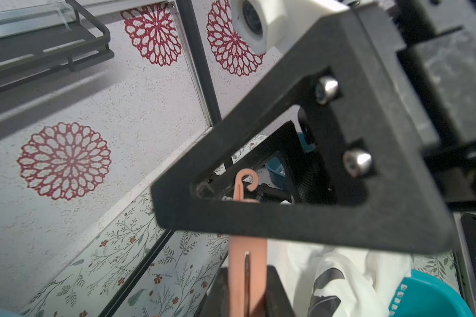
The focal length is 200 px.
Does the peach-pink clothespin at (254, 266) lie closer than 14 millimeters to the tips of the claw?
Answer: no
